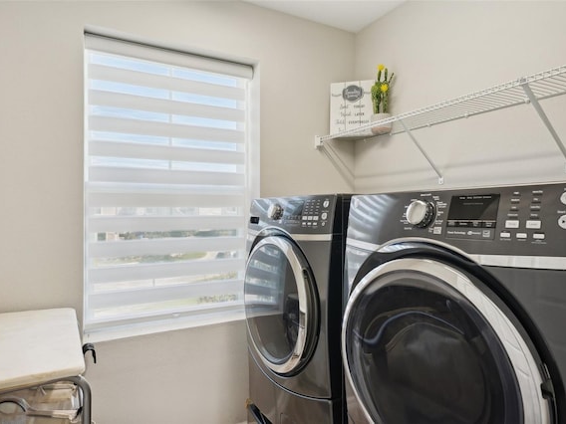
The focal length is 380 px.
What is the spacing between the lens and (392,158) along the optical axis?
2.14 meters

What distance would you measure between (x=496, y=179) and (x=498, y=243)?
3.10 feet

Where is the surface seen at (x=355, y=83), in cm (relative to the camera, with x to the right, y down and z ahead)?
(43, -77, 224)

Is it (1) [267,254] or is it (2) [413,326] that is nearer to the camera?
(2) [413,326]

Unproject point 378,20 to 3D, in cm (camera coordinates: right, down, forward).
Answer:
(57, -115, 224)

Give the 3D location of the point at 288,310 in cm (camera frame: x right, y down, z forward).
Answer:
(2, 38, 146)

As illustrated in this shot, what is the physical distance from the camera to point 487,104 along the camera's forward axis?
1566 millimetres

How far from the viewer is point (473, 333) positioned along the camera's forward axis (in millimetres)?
813

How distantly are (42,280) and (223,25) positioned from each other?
60.2 inches

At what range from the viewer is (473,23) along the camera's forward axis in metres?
1.70

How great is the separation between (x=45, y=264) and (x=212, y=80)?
4.14 feet

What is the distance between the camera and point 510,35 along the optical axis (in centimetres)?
155

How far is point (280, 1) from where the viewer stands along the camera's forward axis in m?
2.08

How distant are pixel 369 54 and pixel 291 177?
917mm

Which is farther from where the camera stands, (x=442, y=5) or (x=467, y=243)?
(x=442, y=5)

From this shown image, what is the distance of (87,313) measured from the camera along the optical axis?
185 centimetres

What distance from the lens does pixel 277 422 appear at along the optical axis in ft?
5.14

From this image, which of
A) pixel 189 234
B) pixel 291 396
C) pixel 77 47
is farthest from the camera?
pixel 189 234

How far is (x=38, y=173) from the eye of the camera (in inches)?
64.7

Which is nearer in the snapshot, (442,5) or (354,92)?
(442,5)

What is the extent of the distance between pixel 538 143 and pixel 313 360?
1.20 m

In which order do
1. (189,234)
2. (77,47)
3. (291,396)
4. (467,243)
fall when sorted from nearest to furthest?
(467,243) → (291,396) → (77,47) → (189,234)

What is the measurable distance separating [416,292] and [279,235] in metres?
0.73
